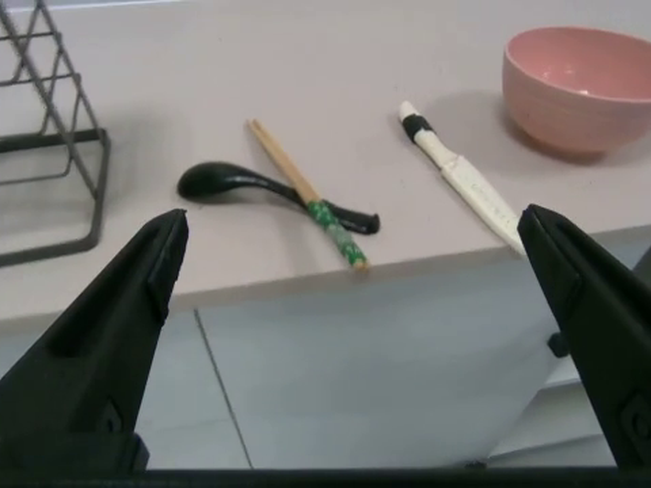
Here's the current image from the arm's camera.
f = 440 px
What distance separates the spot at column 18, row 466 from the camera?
6.1 centimetres
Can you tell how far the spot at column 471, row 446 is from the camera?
68.2 centimetres
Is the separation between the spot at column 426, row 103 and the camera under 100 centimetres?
yes
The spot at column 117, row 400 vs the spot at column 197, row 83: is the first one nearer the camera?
yes
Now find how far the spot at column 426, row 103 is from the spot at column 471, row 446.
52.2 centimetres
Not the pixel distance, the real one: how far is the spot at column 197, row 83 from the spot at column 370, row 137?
21.9 centimetres
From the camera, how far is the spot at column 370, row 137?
41.7 centimetres
